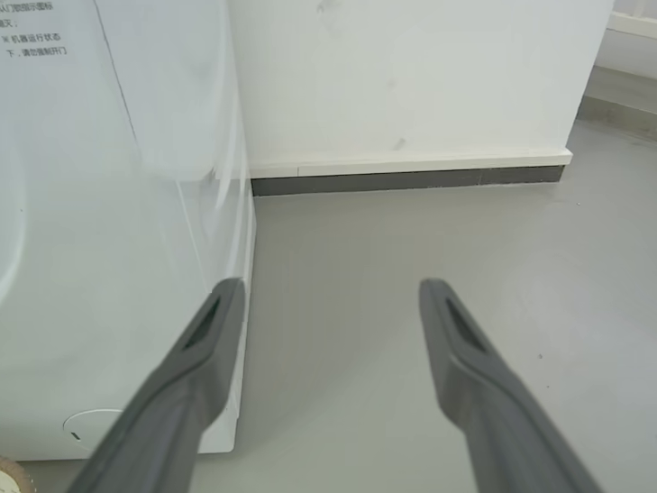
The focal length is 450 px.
Operator: Give me the range from the camera to the dark baseboard seen at x=408, y=179. Roughly is fine.
Robot: 0.97 m
Operator: Compute the norm of the vector from the spot at x=180, y=6 to the dark baseboard seen at x=408, y=179. Roughly is fine.
Robot: 0.66 m
Operator: Is the spot at x=305, y=432 less than 0.71 m away from where the picture was taken? Write 1 for yes and 0 for no.
Robot: 1
Operator: I want the one farther from the camera, the spot at x=535, y=342 or the spot at x=24, y=122.
Robot: the spot at x=535, y=342
Operator: If I'm looking through this camera, how far away is the spot at x=51, y=399? Roughly is fine.
Robot: 0.42 m
Operator: Along the viewing direction, how far away is the spot at x=30, y=230? Roughly is fine.
Robot: 0.29 m
Operator: How far would I have to move to get from the spot at x=653, y=375 to the spot at x=305, y=432 in a straight line? Roughly is fine.
Robot: 0.50 m
Operator: What's the additional depth of the spot at x=653, y=375 compared with the spot at x=180, y=6? Roughly is fine.
Robot: 0.23 m
